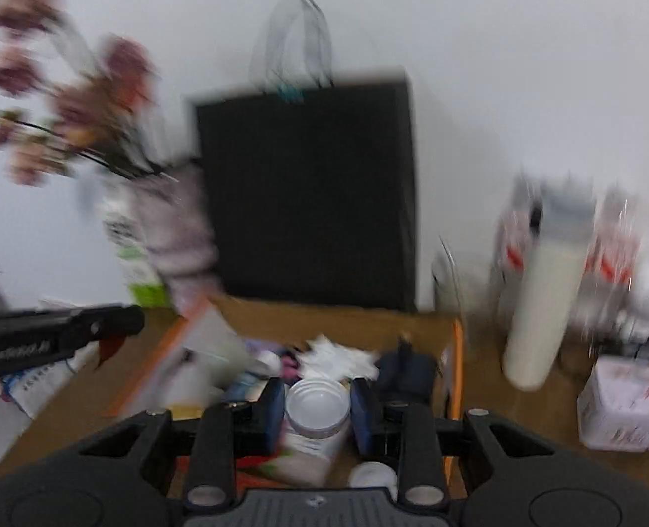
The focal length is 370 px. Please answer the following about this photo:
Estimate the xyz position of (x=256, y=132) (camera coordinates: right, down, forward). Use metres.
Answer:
(-0.073, -0.143, 0.383)

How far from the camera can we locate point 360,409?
0.109 metres

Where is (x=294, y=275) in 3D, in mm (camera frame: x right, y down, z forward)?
(-37, 14, 452)

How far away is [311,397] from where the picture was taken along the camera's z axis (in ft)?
0.430

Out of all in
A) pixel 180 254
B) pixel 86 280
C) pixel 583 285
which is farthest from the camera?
pixel 86 280

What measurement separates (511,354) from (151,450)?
0.406 m

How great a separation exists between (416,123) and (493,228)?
16.7 centimetres

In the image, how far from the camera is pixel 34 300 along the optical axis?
1074 mm

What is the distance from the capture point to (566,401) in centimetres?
34.8

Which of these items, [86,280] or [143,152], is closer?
[143,152]

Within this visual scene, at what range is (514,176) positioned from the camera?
404 millimetres

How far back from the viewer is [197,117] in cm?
39.3

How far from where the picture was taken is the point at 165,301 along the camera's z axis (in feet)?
1.981

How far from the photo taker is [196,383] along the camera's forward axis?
1.207ft

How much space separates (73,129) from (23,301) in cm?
129.2

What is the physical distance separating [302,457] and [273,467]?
0.028 metres

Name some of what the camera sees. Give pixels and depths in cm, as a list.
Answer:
- white cap (317, 403): 12.9 cm
- orange box (456, 364): 34.1 cm

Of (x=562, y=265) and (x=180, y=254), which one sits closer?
(x=562, y=265)
